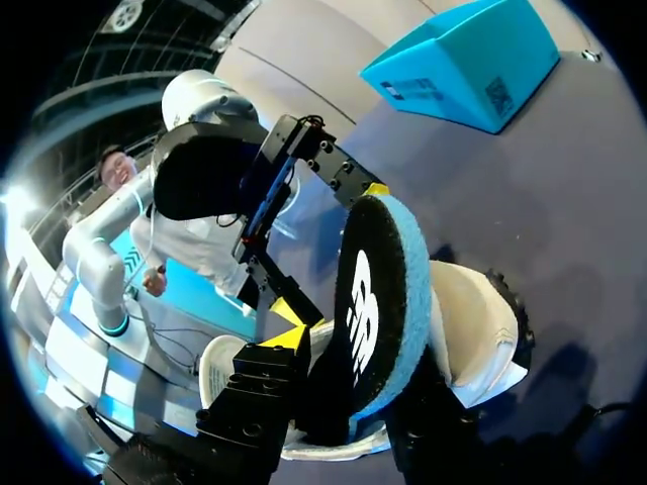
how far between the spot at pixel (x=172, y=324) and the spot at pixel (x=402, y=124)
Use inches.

95.3 in.

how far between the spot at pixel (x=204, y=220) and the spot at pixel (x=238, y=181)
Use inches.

31.2 in.

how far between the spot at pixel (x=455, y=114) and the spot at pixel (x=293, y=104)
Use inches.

63.8 in.

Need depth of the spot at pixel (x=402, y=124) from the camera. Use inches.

15.7 in.

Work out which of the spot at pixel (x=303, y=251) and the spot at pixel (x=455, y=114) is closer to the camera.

The spot at pixel (x=455, y=114).

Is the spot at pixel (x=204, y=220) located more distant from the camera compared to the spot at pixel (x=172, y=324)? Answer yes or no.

No.

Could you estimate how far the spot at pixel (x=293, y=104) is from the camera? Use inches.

55.9 in.

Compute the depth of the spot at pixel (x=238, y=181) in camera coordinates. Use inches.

5.5 in.

